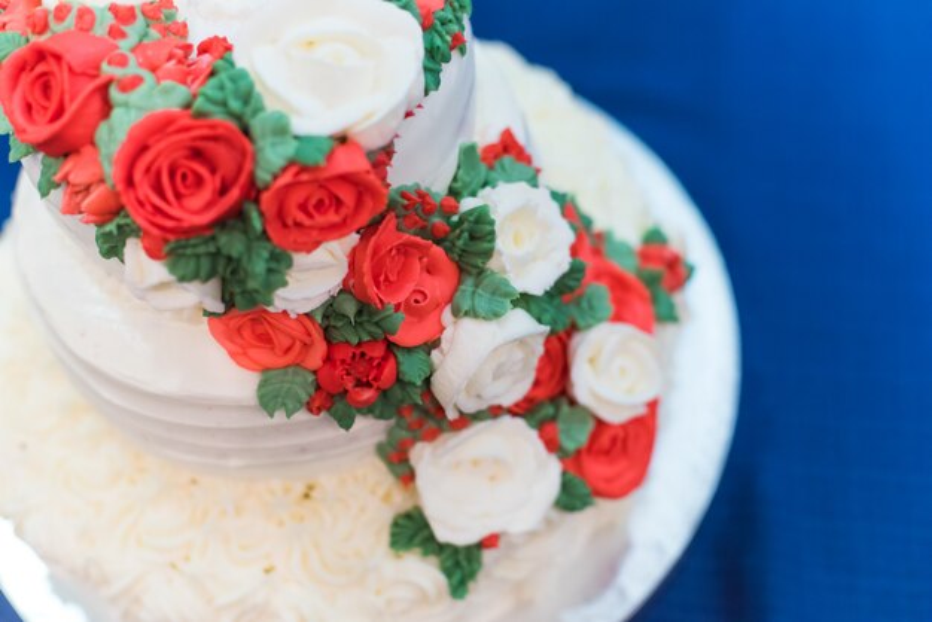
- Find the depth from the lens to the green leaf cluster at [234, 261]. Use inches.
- That's 19.0in.
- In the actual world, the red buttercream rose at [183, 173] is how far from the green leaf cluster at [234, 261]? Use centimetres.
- I'd say 3.2cm.
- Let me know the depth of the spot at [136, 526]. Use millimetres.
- 593mm from the camera.
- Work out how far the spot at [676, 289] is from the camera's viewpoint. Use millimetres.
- Its depth is about 685mm.
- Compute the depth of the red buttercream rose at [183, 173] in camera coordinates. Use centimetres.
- It's about 46.6cm away.
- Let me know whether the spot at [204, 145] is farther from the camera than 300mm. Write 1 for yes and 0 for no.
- 1
